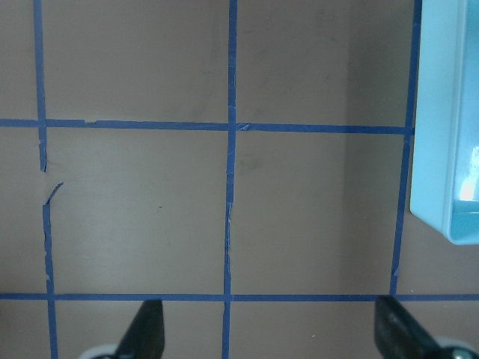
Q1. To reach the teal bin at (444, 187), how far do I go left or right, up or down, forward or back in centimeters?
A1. 22.2 cm right; 2.2 cm up; 24.5 cm forward.

